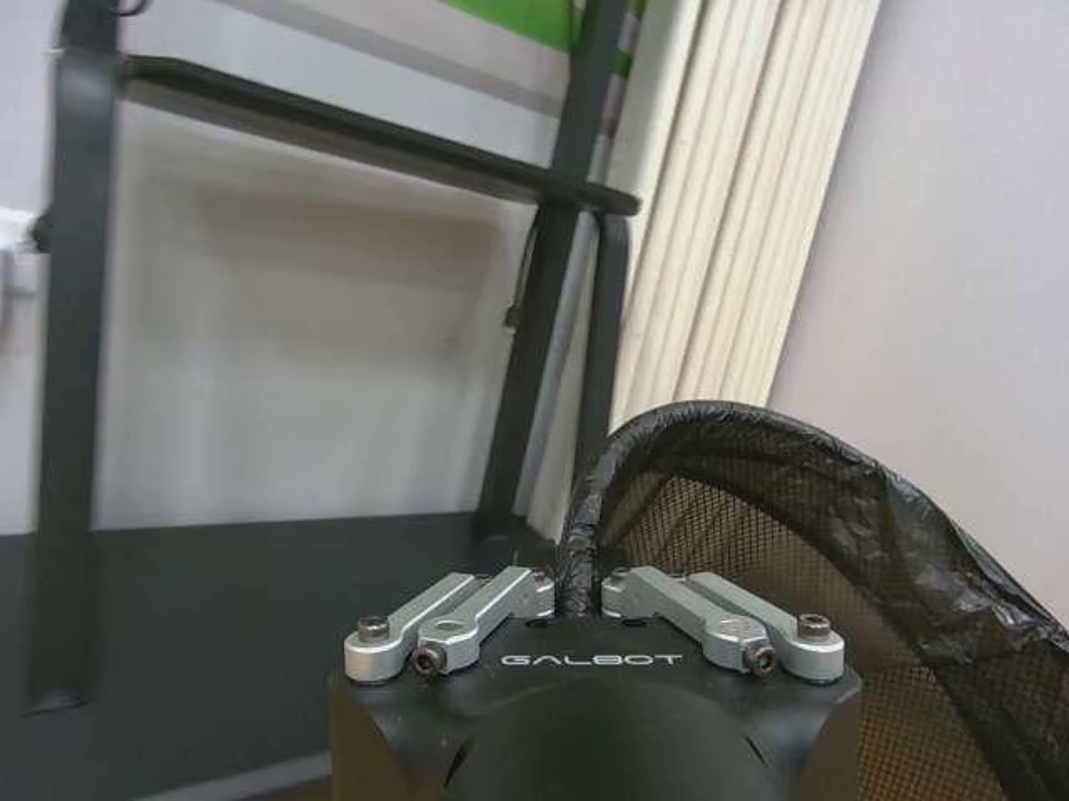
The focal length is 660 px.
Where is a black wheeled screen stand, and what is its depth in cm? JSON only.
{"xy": [91, 65], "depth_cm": 48.5}
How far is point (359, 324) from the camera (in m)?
0.89
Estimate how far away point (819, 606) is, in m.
0.30
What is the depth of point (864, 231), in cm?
102.5
